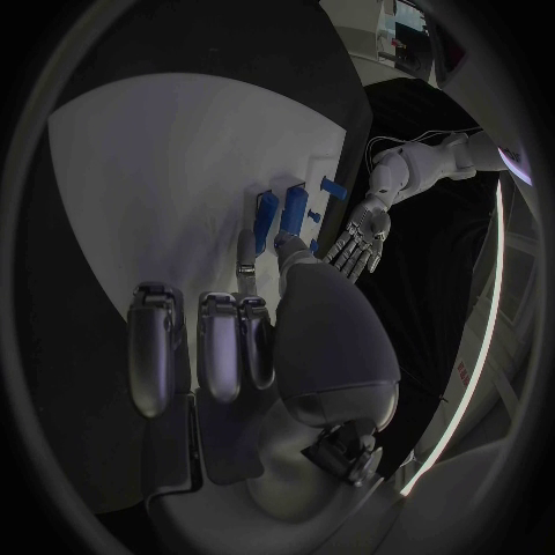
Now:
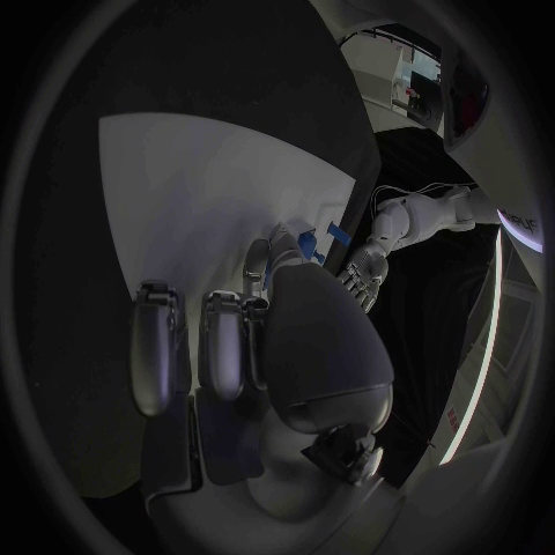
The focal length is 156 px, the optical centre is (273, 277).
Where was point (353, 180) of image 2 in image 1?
[343, 131]
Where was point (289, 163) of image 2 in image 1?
[267, 112]
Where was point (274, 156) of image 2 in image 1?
[248, 106]
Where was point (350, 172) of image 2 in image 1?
[340, 122]
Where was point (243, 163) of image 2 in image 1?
[211, 118]
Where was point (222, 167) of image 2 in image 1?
[186, 126]
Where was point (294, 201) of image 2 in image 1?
[279, 155]
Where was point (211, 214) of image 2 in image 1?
[181, 181]
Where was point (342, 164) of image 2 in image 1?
[330, 113]
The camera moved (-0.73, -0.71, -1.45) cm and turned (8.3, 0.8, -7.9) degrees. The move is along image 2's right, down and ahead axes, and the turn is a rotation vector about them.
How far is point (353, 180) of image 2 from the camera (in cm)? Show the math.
Same point in image 1: (343, 131)
Lens distortion: too large to triangulate
Estimated depth ~ 28.8 cm
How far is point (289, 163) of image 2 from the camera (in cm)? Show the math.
Same point in image 1: (267, 112)
Lens distortion: too large to triangulate
Estimated depth ~ 12.6 cm
